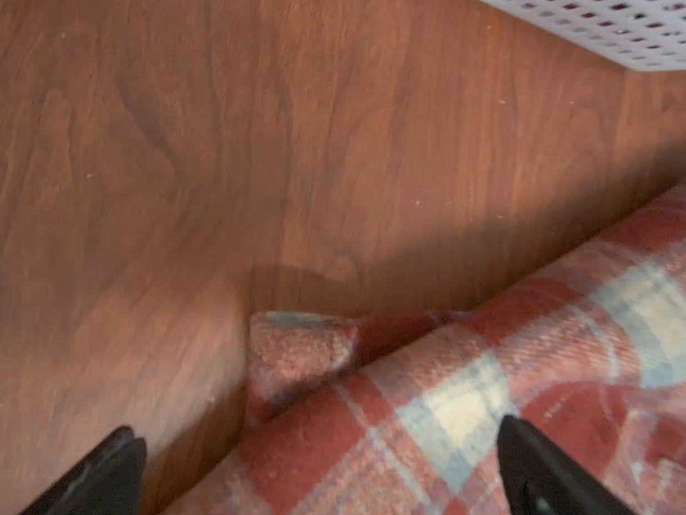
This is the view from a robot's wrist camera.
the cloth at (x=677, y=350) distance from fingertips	179 millimeters
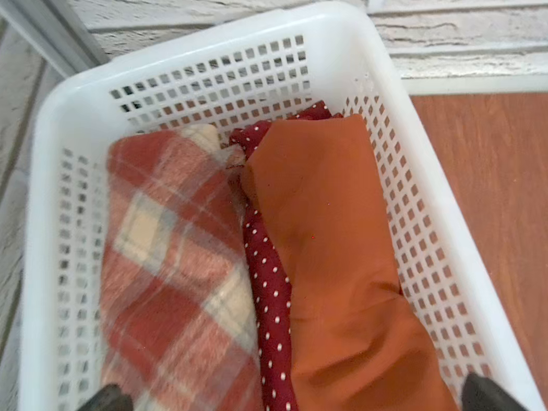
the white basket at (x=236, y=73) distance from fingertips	262 millimeters
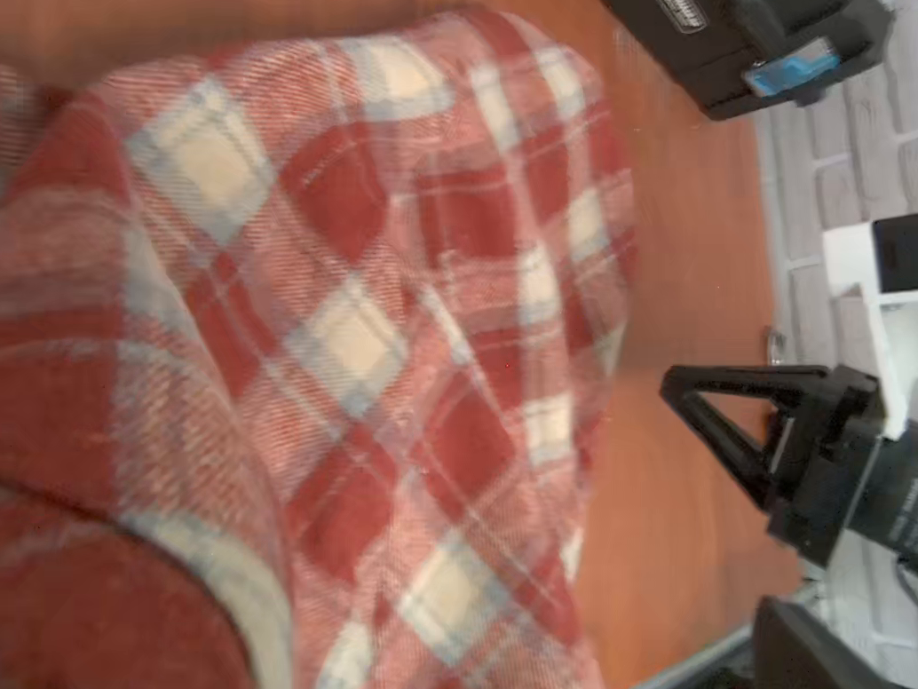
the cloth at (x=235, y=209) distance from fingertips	168 millimeters
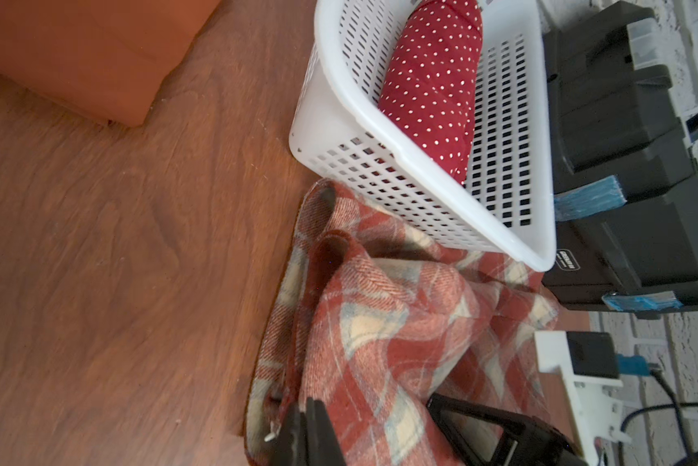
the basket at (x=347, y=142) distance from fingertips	142 millimeters
